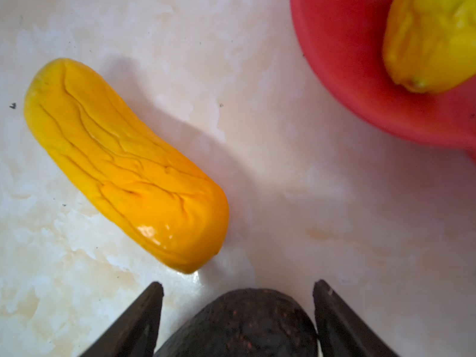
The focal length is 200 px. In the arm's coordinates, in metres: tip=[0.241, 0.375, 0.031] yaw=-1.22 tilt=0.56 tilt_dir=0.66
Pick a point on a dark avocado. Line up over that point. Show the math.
Dark avocado: at (242, 324)
Going straight down, the gripper lands at: (241, 273)
Gap right in the picture ≈ 0.005 m
Gap up in the picture ≈ -0.008 m
Picture right, in the arm's axes = (cos(yaw), sin(yaw)) = (cos(-1.22), sin(-1.22)) = (0.344, -0.939)
Picture up, in the arm's axes = (-sin(yaw), cos(yaw)) = (0.939, 0.344)
Move = gap right × picture right + gap up × picture up = 0.005 × (0.344, -0.939) + (-0.008) × (0.939, 0.344) = (-0.006, -0.007) m
Target = tip + move = (0.241, 0.375) + (-0.006, -0.007) = (0.235, 0.368) m
Distance to move = √((-0.006)² + (-0.007)²) = 0.009 m
Already lined up (within 0.02 m)? 0.009 < 0.02, so yes
